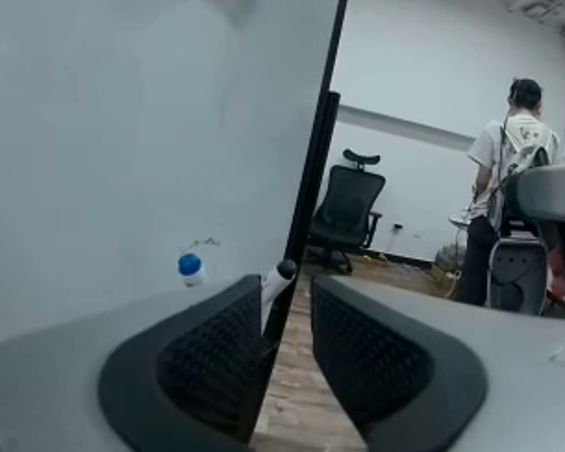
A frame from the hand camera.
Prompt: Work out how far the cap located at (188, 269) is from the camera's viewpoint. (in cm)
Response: 21.1 centimetres

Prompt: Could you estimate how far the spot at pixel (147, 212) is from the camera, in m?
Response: 0.183 metres

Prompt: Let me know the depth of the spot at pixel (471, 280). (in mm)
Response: 1363 millimetres

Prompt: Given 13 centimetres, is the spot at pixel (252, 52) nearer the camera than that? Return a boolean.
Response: false

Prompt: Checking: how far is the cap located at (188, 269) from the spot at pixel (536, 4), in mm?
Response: 3852 millimetres

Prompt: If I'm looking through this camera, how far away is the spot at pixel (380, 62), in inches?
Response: 92.1 inches

